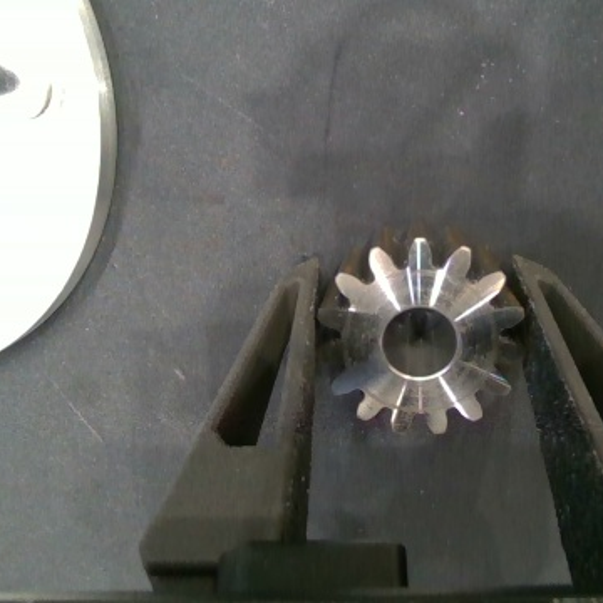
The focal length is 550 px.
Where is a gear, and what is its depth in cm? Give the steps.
Location: (421, 325)
Edge pixels: (425, 419), (431, 253)
Size in the image = sqrt((431 - 425)^2 + (419 - 253)^2) = 166 px
Physical size ≈ 3.4 cm
Distance = focal length * physical size / size in the image = 550 * 3.4 / 166 = 11.3 cm
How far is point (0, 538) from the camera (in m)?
0.162
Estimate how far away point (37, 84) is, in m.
0.115
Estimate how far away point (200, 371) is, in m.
0.141
